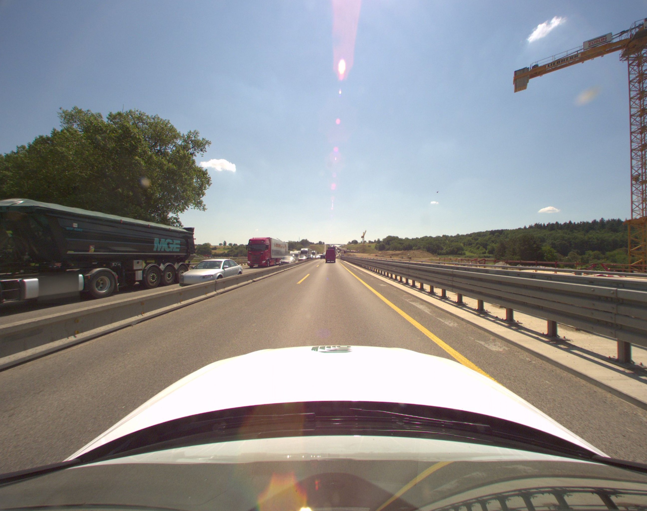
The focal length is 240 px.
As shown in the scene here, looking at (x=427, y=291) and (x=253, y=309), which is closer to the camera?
(x=253, y=309)

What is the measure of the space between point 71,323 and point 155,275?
903 cm

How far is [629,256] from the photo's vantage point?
3483 centimetres

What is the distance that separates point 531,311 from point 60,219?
1315 cm

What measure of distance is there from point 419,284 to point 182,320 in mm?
9988

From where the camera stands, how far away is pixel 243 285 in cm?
1261

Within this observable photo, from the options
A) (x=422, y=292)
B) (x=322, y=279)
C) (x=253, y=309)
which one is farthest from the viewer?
(x=322, y=279)

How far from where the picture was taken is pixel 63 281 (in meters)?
7.94

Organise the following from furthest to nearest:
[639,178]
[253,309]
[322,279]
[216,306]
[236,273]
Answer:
[639,178] → [322,279] → [236,273] → [216,306] → [253,309]

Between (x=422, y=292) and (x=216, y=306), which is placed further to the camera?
(x=422, y=292)

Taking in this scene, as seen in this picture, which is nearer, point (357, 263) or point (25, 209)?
point (25, 209)

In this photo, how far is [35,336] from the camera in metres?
3.73

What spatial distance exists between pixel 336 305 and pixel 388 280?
7.04 meters

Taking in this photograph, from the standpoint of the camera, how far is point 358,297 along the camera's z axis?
8.75 metres

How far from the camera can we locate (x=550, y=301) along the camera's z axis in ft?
12.9

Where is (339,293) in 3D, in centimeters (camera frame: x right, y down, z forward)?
(48, 157, 976)

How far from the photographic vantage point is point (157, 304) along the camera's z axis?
6.40 m

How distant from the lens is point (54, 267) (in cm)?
808

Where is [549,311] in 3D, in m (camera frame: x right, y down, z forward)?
(3.66, 0.94, 3.99)

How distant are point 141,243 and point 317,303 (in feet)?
30.7

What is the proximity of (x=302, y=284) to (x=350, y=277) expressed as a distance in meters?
4.63

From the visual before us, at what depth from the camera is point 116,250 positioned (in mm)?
9980

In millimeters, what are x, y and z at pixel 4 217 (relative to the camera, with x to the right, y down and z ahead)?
(-8657, -975, 6476)
